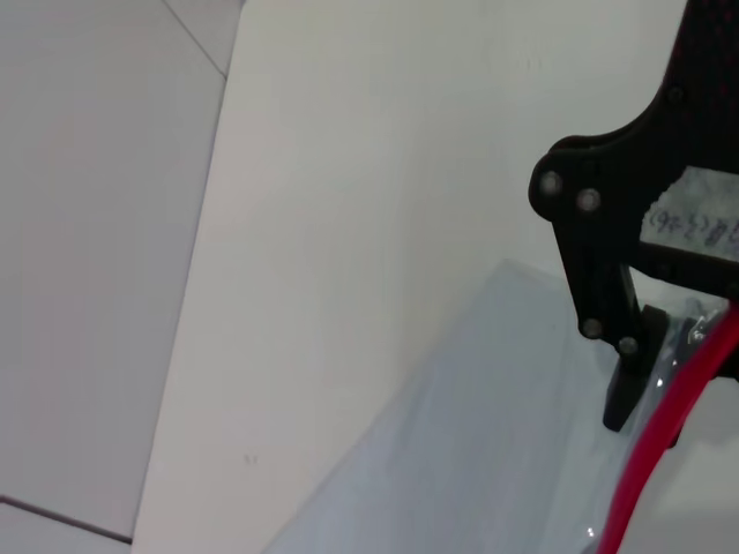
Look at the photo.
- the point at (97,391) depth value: 0.402 m
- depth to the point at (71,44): 0.408 m
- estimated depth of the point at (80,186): 0.406 m
